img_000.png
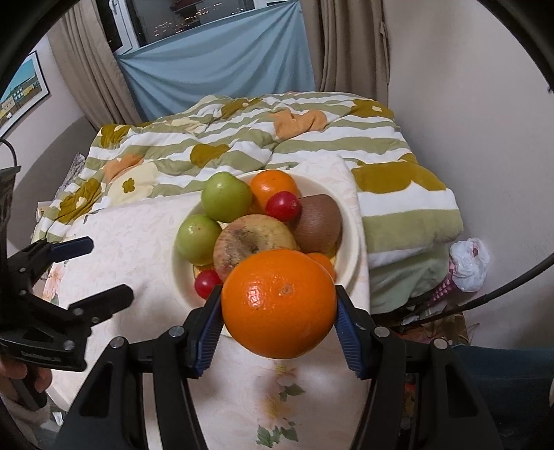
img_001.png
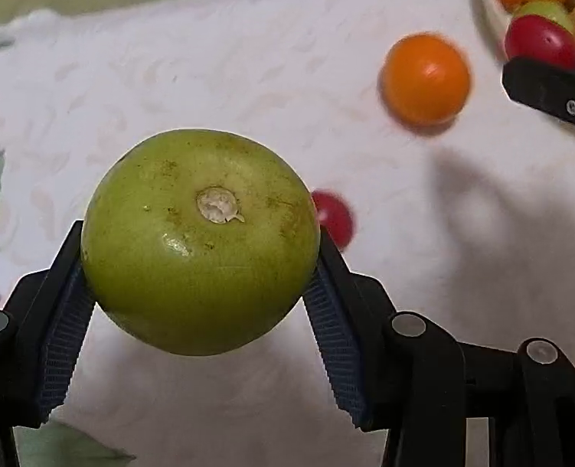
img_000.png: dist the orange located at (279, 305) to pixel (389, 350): 4.9 centimeters
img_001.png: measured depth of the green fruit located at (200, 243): 8.4 centimeters
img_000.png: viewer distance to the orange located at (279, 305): 8.6 centimeters
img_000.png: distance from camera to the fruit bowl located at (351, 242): 18.9 centimeters
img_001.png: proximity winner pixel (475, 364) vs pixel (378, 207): Pixel (475, 364)
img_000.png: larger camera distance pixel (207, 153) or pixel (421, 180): Pixel (207, 153)
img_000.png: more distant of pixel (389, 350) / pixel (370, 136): Pixel (370, 136)
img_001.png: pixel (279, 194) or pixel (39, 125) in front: Pixel (279, 194)
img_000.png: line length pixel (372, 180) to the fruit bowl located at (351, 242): 29.9 centimeters
